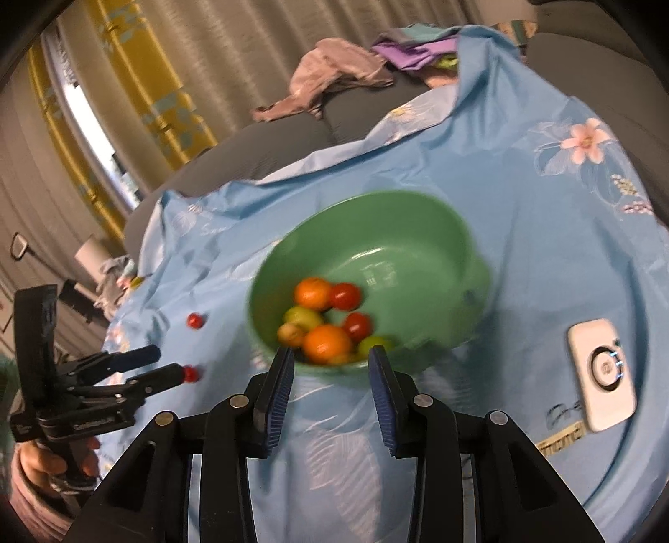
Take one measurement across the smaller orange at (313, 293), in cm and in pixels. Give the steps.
Physical span ~ 4.0 cm
Edge pixels: (294, 289), (329, 297)
Apparent span = sqrt((329 - 294)**2 + (297 - 289)**2) = 36 px
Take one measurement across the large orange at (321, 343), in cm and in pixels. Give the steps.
Physical span ~ 4.3 cm
Edge pixels: (303, 340), (352, 349)
Apparent span = sqrt((352 - 303)**2 + (349 - 340)**2) = 50 px
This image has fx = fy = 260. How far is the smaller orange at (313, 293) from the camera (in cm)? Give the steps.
Distance from the camera = focal length * physical span / apparent span = 260 * 4.0 / 36 = 28.9 cm
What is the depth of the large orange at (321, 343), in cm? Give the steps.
Distance from the camera = focal length * physical span / apparent span = 260 * 4.3 / 50 = 22.4 cm
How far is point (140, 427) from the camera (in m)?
0.258
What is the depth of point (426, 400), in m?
0.077
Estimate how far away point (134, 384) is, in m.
0.132
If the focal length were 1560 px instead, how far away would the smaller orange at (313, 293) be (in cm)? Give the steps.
Distance from the camera = focal length * physical span / apparent span = 1560 * 4.0 / 36 = 173.3 cm
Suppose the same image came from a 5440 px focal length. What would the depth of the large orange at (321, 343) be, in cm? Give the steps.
Distance from the camera = focal length * physical span / apparent span = 5440 * 4.3 / 50 = 467.8 cm
